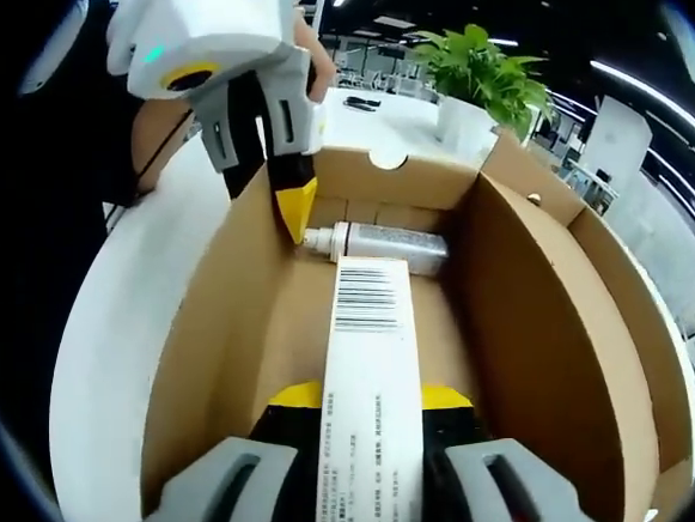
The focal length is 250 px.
For this photo, is pixel (428,417) or pixel (329,80) closer to the camera? Use a full sentence. Comparing pixel (428,417) with pixel (329,80), the nearer to the camera is pixel (428,417).
Please estimate how far pixel (219,308) lies from pixel (297,168). Use a full sentence. Pixel (297,168) lies at a distance from pixel (219,308) of about 0.093 metres.
How much distance separates the camera from pixel (297,168)? Use a full sentence. Pixel (297,168) has a depth from the camera of 0.143 metres.
Is distance camera to pixel (219,308) smaller than 0.06 metres? (Y/N) N
Does pixel (202,291) lie farther from the camera than pixel (416,333)? (Y/N) N
What's the distance from my viewpoint to pixel (275,134)? Use a full sentence. Pixel (275,134) has a depth from the camera of 0.131 metres.
